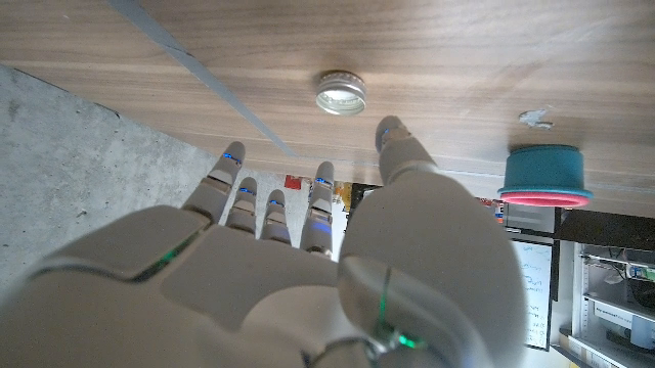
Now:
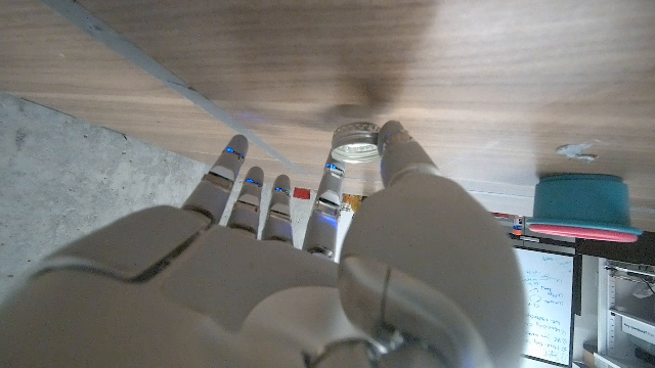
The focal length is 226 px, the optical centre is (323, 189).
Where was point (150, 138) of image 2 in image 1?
[143, 116]
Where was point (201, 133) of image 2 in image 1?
[195, 108]
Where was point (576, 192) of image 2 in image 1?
[539, 161]
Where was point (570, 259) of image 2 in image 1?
[549, 248]
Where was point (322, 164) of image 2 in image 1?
[313, 144]
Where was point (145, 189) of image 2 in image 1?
[138, 169]
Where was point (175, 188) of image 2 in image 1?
[167, 170]
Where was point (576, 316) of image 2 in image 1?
[553, 302]
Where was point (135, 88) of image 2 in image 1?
[134, 55]
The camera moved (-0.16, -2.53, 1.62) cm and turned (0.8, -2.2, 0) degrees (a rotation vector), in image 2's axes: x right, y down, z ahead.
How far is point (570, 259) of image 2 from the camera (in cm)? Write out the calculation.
Match in image 1: (549, 248)
Lens distortion: small
Without the rotation = (549, 248) rotated by (-0.8, 2.2, 0) degrees = (568, 254)
Shift in y = 254 - 259 = -5 px, too small to triangulate
Depth: about 168.8 cm
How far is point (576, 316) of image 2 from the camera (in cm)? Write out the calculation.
Match in image 1: (553, 302)
Lens distortion: small, but non-square pixels can throw off triangulation
Depth: about 169.7 cm
